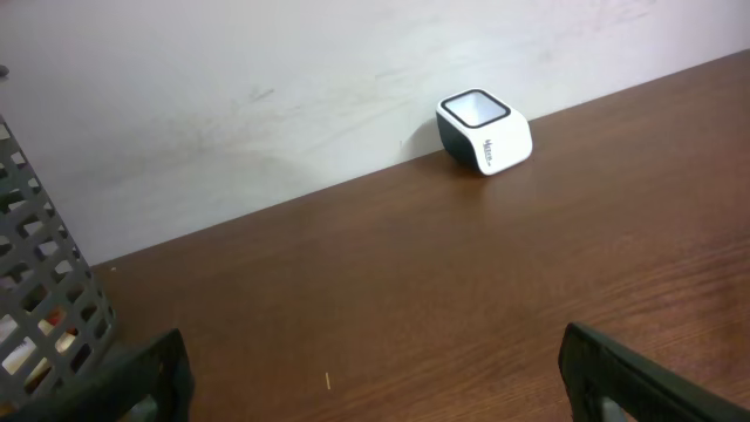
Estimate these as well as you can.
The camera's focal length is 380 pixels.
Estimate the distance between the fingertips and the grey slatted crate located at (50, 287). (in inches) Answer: approximately 13.4 in
